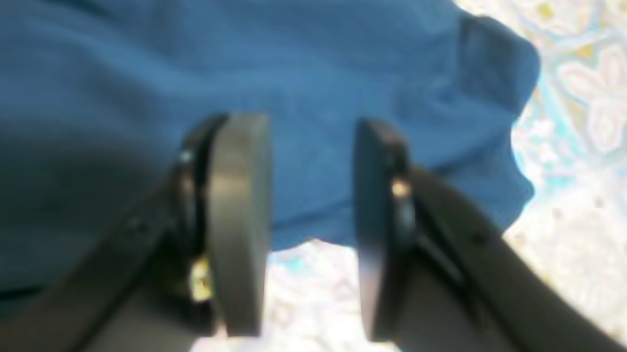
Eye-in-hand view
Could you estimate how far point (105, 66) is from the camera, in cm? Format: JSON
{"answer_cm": 25.7}

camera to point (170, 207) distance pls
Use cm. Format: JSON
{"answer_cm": 9.0}

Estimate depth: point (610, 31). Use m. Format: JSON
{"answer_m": 0.378}

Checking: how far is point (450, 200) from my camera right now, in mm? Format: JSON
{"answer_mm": 91}

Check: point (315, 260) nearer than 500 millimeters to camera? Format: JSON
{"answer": true}

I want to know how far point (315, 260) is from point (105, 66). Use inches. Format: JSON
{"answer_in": 5.6}

